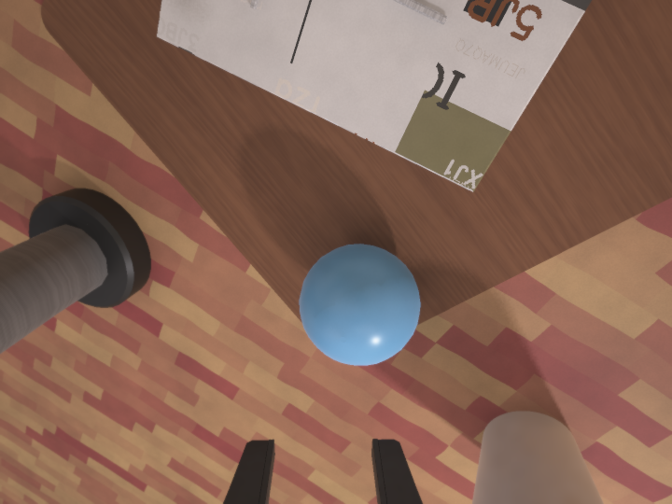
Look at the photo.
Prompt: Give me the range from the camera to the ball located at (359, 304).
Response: 20.1 centimeters

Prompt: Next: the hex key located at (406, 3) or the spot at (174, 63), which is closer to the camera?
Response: the hex key located at (406, 3)

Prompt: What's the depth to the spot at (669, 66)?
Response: 17.9 centimeters

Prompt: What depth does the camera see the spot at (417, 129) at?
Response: 18.9 centimeters

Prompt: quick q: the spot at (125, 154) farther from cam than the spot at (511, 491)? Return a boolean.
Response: true

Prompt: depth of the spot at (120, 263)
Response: 29.4 centimeters

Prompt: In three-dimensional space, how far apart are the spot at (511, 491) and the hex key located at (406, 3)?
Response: 24.1 centimeters

